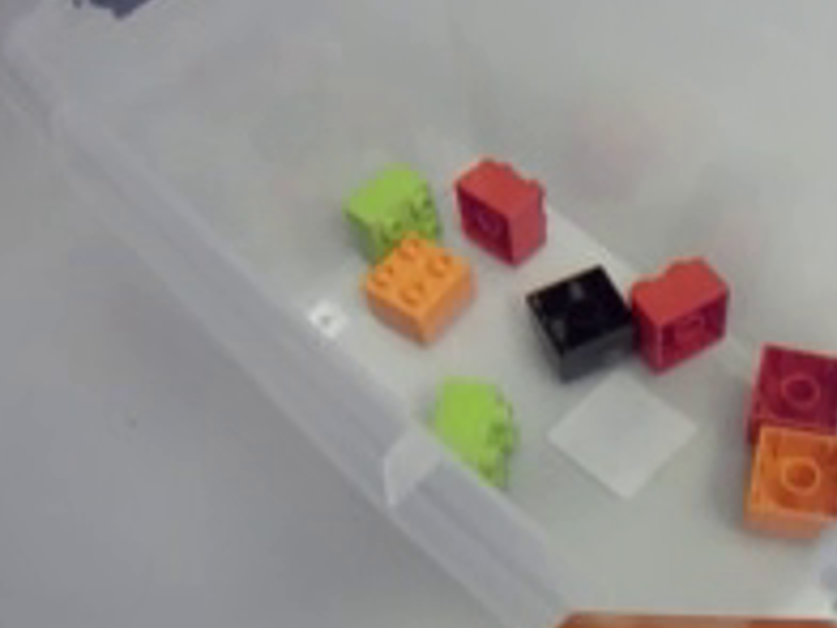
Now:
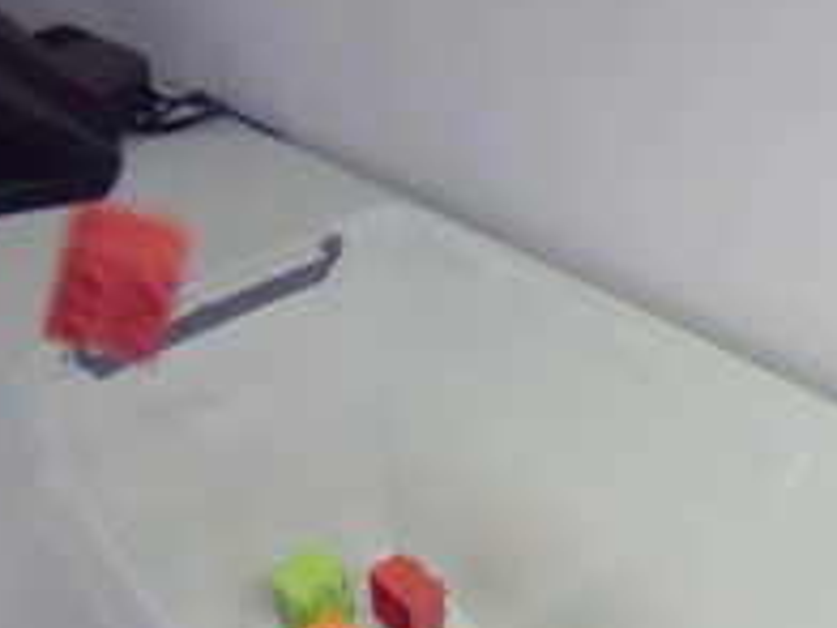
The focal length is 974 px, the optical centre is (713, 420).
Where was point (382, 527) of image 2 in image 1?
[464, 137]
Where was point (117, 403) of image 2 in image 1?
[146, 43]
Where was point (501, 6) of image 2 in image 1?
out of view
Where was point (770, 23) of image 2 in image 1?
out of view
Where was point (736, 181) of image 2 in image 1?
out of view
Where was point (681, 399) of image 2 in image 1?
out of view
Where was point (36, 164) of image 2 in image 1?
moved
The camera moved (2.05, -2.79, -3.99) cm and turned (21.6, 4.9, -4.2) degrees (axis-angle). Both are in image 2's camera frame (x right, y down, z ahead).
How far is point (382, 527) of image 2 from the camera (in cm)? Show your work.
In image 1: (464, 137)
Lens distortion: too large to triangulate
Depth ≈ 44.4 cm
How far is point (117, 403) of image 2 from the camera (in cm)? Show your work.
In image 1: (146, 43)
Lens distortion: too large to triangulate
Depth ≈ 30.7 cm
